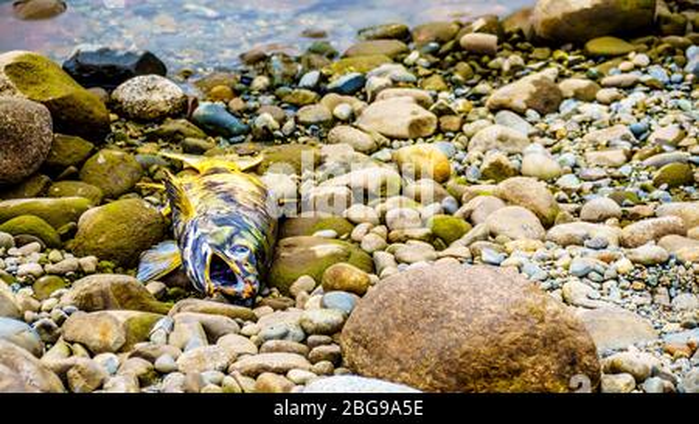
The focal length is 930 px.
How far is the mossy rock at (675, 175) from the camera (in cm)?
769.1
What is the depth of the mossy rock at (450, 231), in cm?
702.7
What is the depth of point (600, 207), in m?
7.16
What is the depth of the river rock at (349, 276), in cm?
590.6
